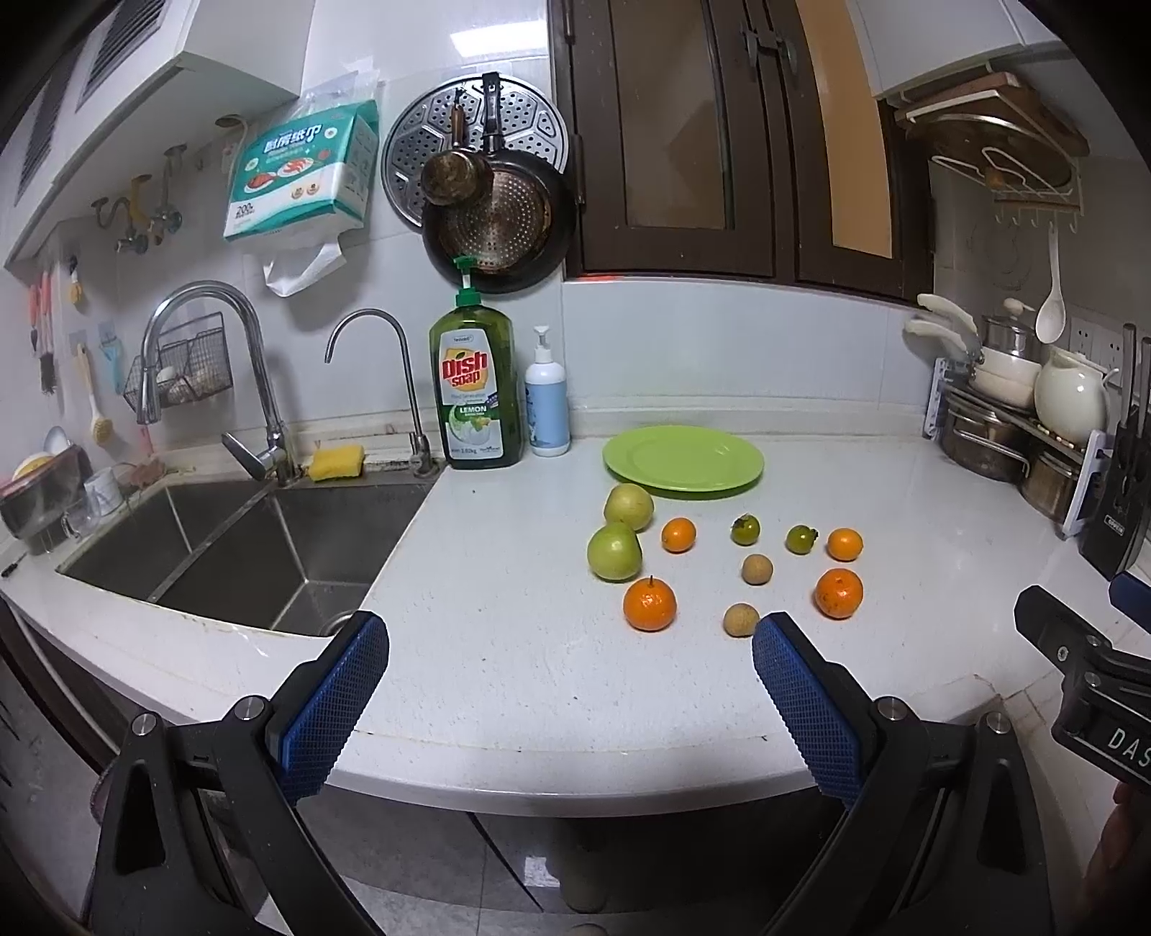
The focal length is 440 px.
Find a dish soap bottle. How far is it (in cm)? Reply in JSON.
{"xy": [475, 389], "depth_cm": 56.3}
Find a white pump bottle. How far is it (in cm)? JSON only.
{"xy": [547, 400], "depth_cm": 60.5}
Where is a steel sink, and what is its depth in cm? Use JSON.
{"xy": [238, 548], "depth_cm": 55.0}
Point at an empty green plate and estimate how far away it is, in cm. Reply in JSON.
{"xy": [684, 461], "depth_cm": 59.6}
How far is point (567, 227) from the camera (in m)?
0.56
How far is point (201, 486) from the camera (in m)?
0.66
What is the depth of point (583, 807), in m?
0.21
